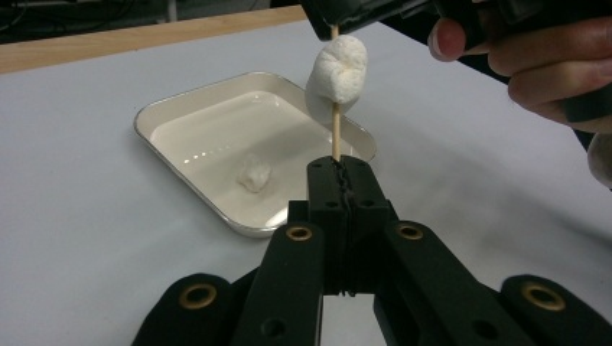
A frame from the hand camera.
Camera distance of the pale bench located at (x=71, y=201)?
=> 0.195 m, roughly.
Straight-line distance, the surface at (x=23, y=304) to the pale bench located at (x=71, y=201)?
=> It's about 0.064 m.
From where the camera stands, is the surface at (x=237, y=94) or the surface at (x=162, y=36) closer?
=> The surface at (x=237, y=94) is nearer the lens.
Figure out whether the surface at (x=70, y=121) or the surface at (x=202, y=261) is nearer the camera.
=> The closer one is the surface at (x=202, y=261).
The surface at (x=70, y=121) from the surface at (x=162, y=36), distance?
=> About 0.213 m.
